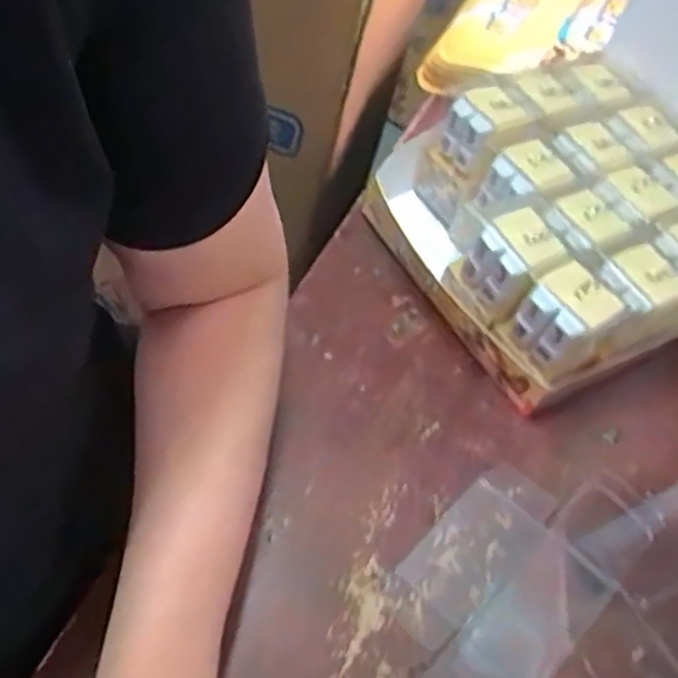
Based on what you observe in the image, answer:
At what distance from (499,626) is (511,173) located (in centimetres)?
28.2

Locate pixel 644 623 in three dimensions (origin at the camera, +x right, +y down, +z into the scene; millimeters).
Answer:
(168, 159, 407)

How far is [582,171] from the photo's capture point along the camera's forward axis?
501 mm

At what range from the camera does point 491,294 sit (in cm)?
46.8

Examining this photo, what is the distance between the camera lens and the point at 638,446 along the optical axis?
47.4cm

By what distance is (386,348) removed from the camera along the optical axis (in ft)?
1.595

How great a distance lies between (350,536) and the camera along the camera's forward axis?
41.2cm

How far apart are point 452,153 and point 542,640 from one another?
0.334 m

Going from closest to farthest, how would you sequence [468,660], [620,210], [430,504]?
1. [468,660]
2. [430,504]
3. [620,210]

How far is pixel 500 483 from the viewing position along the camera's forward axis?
0.443 m

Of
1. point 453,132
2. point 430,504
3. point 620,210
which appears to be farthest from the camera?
point 453,132

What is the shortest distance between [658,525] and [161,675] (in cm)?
30.6

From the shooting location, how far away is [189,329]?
0.351 metres

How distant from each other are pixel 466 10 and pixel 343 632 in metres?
0.588

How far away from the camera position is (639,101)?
546 mm

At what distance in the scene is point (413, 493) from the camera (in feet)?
1.422

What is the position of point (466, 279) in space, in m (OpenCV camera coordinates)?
(0.081, -0.038, 0.483)

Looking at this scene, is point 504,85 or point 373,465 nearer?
point 373,465

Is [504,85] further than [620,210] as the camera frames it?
Yes

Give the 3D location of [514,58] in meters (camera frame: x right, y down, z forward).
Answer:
(0.145, -0.235, 0.651)

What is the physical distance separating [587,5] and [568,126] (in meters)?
0.205

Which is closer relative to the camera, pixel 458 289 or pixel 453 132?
pixel 458 289

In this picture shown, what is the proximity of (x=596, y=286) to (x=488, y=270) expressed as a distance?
6.2cm
